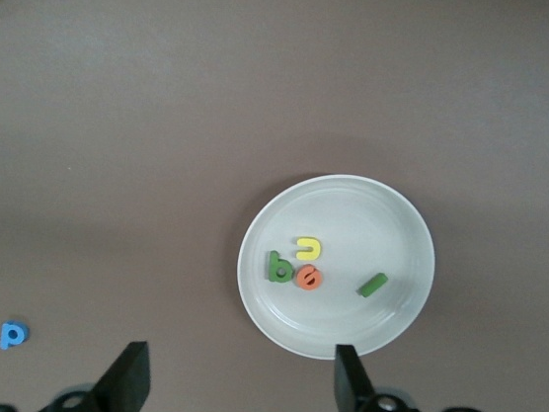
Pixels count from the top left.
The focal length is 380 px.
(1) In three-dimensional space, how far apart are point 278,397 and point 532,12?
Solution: Point 278,397 and point 532,12 are 18.6 inches apart.
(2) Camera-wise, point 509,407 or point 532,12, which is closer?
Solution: Out of point 509,407 and point 532,12, closest to the camera is point 532,12.
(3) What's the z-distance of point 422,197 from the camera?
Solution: The camera is separated from point 422,197 by 15.4 inches.
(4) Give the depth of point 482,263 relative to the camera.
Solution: By my estimate, point 482,263 is 16.0 inches from the camera.
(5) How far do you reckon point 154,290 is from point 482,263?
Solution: The 3D distance between point 154,290 and point 482,263 comes to 14.0 inches.
